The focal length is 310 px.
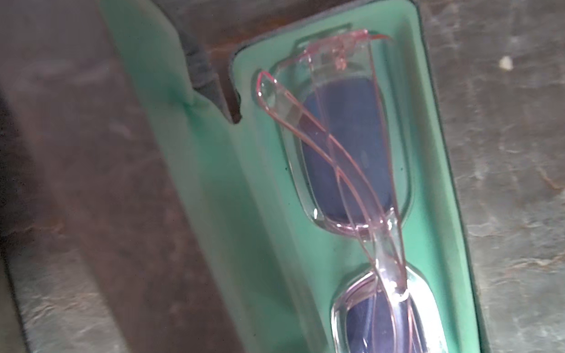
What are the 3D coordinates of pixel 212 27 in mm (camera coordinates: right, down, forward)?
(-25, -50, 123)

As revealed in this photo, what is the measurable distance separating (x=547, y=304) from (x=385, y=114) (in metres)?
0.105

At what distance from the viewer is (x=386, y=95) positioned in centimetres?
11.0

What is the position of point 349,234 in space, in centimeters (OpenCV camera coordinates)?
(2.6, 2.1, 11.4)

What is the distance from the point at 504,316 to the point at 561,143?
7.0cm

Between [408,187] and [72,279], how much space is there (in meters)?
0.144

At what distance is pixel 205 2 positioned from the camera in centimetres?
12.2

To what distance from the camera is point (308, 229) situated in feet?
0.374

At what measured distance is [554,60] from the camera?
0.364ft

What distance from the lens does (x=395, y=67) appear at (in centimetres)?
10.9

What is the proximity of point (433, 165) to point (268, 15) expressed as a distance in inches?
3.13

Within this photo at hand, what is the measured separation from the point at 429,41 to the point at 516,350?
127 mm

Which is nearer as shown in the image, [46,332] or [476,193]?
[476,193]

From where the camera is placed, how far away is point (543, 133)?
11.3 cm

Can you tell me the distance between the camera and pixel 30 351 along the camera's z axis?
0.143 meters

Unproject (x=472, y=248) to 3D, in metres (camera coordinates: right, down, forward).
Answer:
(0.079, 0.028, 0.118)

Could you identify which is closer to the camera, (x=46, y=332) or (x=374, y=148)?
(x=374, y=148)

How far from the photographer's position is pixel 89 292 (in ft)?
0.450

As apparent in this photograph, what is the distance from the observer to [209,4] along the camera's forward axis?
0.122m

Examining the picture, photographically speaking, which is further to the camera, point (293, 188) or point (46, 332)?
point (46, 332)

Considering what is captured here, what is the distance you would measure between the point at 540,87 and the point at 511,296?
0.260 feet
